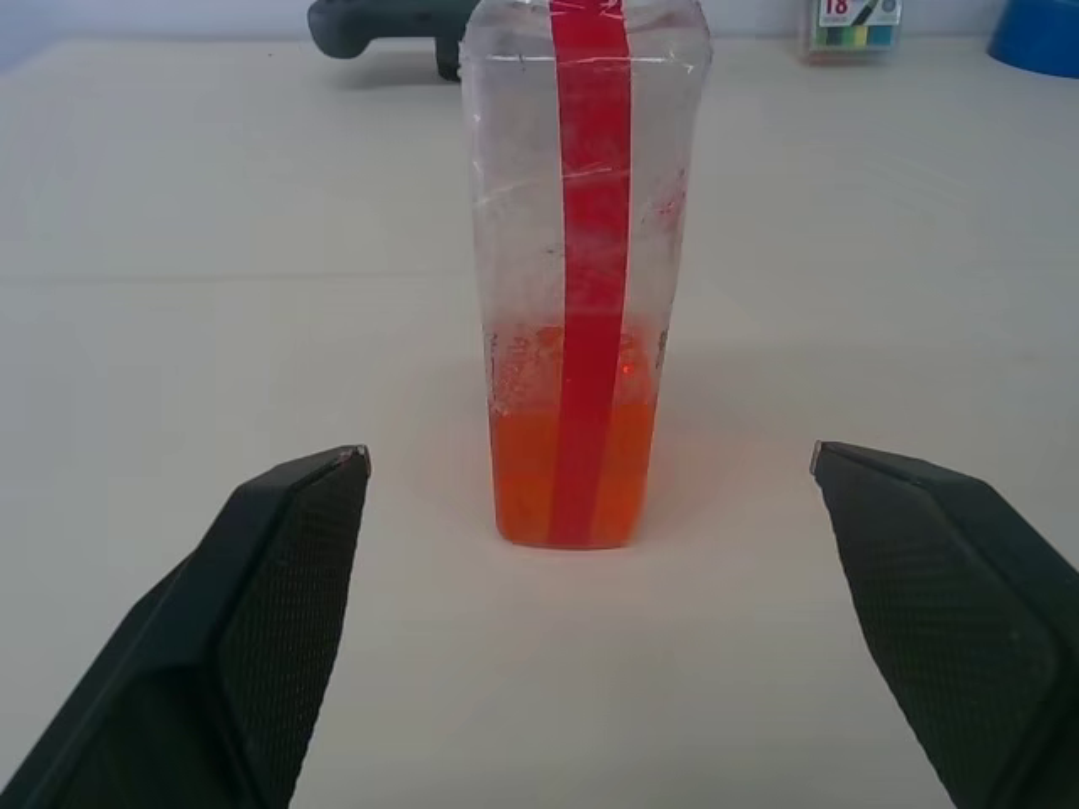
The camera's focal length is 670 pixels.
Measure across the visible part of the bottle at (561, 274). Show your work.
Actual size: about 4.2 cm
Endpoints: (479, 274), (676, 274)
Size in the image = 676 - 479 = 197 px
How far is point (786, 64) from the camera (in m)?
0.538
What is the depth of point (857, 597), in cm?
9.0
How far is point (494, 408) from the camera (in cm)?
16.0
